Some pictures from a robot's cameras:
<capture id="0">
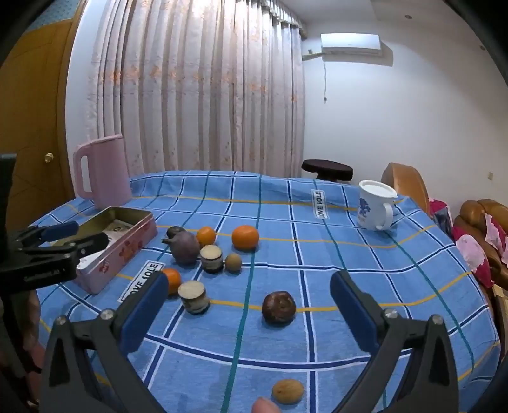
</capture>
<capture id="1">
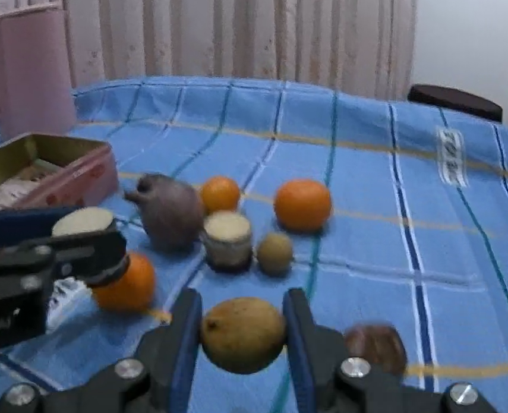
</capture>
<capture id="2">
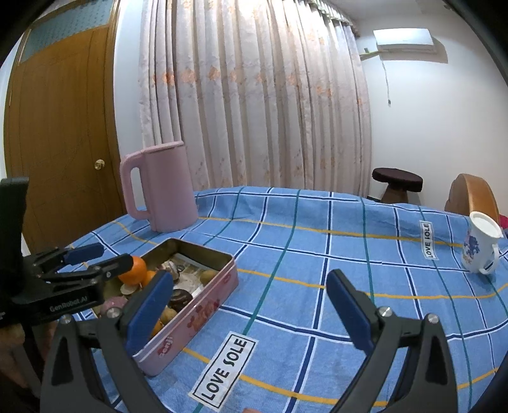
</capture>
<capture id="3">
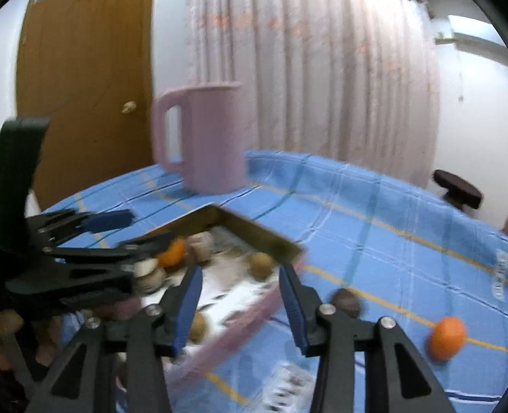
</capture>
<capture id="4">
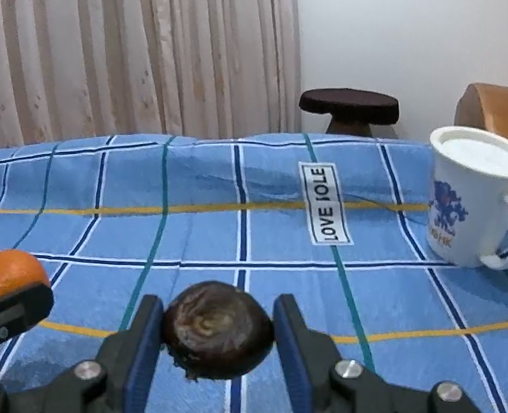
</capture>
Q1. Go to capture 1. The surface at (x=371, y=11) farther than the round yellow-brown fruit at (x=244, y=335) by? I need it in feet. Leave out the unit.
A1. 5.9

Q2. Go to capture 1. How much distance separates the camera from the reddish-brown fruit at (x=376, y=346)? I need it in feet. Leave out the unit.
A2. 0.5

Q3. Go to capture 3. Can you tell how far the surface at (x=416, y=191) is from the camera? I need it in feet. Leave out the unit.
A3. 1.0

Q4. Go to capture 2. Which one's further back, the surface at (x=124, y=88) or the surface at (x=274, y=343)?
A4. surface at (x=124, y=88)

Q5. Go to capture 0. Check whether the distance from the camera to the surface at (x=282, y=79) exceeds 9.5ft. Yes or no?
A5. no

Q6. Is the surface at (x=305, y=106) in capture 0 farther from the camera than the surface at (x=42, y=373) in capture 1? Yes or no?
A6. yes

